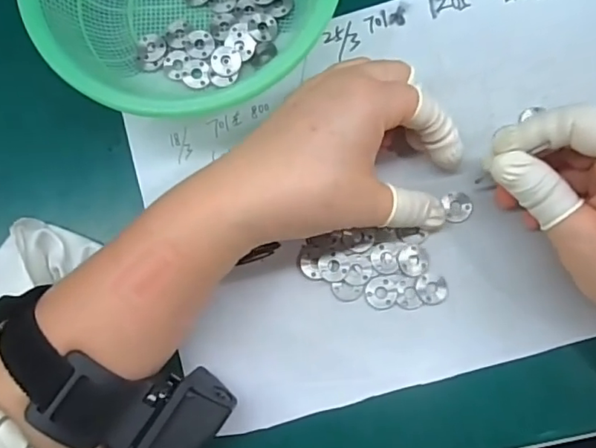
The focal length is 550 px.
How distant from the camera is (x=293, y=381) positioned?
28.9cm

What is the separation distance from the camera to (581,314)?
27.0 centimetres

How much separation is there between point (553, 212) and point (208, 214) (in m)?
0.15

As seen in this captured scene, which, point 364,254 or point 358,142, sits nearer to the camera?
point 358,142

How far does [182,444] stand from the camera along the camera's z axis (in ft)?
0.83

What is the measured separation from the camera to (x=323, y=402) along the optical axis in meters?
0.29

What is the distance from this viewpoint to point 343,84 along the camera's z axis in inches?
9.65

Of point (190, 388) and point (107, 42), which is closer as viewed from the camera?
point (190, 388)

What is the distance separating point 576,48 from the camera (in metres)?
0.30

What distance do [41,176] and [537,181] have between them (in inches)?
10.59

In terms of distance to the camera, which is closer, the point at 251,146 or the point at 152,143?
the point at 251,146

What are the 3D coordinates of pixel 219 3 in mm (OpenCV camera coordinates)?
(-45, -128, 317)

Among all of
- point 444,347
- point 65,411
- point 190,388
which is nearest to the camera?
point 65,411

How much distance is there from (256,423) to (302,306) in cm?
6.4

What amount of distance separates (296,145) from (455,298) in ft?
0.41

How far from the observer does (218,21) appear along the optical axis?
315mm

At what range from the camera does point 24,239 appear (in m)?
0.29

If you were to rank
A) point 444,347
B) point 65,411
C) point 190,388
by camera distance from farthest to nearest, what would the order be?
1. point 444,347
2. point 190,388
3. point 65,411

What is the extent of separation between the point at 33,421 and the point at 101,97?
0.492 feet

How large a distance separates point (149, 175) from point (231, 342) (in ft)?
0.34

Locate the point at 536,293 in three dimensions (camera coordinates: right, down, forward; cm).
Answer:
(12.2, 3.6, 28.0)

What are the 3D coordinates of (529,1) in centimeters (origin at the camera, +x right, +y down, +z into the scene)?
(13.1, -12.6, 30.8)

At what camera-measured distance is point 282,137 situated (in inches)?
9.37
